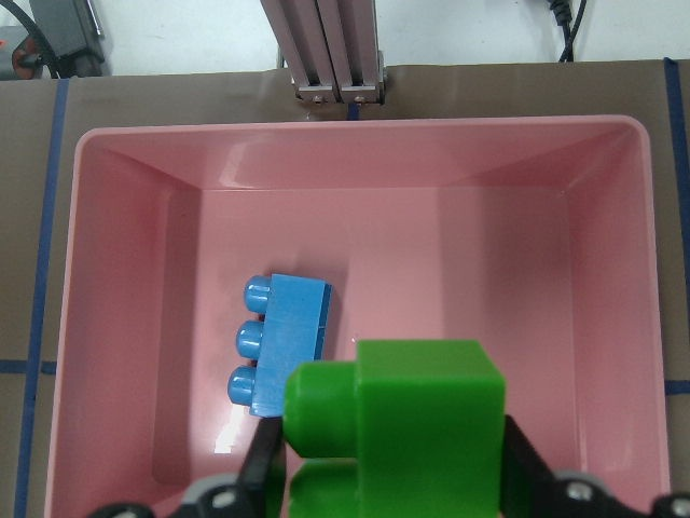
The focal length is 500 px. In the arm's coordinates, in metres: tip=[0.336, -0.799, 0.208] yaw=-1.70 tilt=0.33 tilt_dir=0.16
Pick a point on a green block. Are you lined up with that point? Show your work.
Green block: at (413, 410)
Where the gripper would land: (384, 439)
Error right in the picture ≈ 0.009 m
Error up in the picture ≈ 0.012 m
Picture right, in the arm's axes = (cos(yaw), sin(yaw)) = (cos(-1.70), sin(-1.70)) = (-0.129, -0.992)
Picture up, in the arm's axes = (-sin(yaw), cos(yaw)) = (0.992, -0.129)
Move = error right × picture right + error up × picture up = 0.009 × (-0.129, -0.992) + 0.012 × (0.992, -0.129) = (0.011, -0.010) m
New position = tip + move = (0.336, -0.799) + (0.011, -0.010) = (0.347, -0.809) m
Length of the move = √(0.011² + (-0.010)²) = 0.015 m
Lined up (within 0.02 m)? 0.015 < 0.02, so yes
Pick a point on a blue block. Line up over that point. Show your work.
Blue block: at (286, 340)
Where the gripper would land: (384, 439)
Error right in the picture ≈ -0.070 m
Error up in the picture ≈ 0.039 m
Picture right, in the arm's axes = (cos(yaw), sin(yaw)) = (cos(-1.70), sin(-1.70)) = (-0.129, -0.992)
Picture up, in the arm's axes = (-sin(yaw), cos(yaw)) = (0.992, -0.129)
Move = error right × picture right + error up × picture up = -0.070 × (-0.129, -0.992) + 0.039 × (0.992, -0.129) = (0.048, 0.064) m
New position = tip + move = (0.336, -0.799) + (0.048, 0.064) = (0.384, -0.735) m
Length of the move = √(0.048² + 0.064²) = 0.080 m
Lined up to begin with (within 0.02 m)? 0.080 ≥ 0.02, so no
